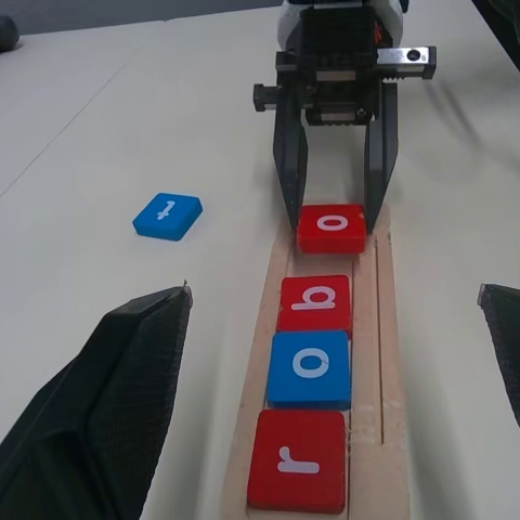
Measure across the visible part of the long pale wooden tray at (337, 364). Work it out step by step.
True size ≈ 5.4 cm
Endpoints: (248, 364), (399, 364)
Size in pixels = 399 - 248 = 151 px
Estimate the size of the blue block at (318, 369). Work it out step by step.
True size ≈ 2.7 cm
Endpoints: (269, 369), (349, 369)
Size in pixels = 349 - 269 = 80 px
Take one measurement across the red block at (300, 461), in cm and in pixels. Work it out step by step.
True size ≈ 2.7 cm
Endpoints: (252, 460), (344, 462)
Size in pixels = √((344 - 252)² + (462 - 460)²) = 92 px
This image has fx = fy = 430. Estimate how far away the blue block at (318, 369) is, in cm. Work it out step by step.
Distance from the camera = focal length × true size / size in pixels = 430 × 2.7 / 80 = 14.5 cm
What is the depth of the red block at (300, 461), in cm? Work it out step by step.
Distance from the camera = focal length × true size / size in pixels = 430 × 2.7 / 92 = 12.6 cm
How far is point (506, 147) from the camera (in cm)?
26.8
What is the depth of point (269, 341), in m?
0.163
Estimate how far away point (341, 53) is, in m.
0.193
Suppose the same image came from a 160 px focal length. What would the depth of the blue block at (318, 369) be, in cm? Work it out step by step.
Distance from the camera = focal length × true size / size in pixels = 160 × 2.7 / 80 = 5.4 cm
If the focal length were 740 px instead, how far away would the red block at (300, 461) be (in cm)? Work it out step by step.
Distance from the camera = focal length × true size / size in pixels = 740 × 2.7 / 92 = 21.7 cm
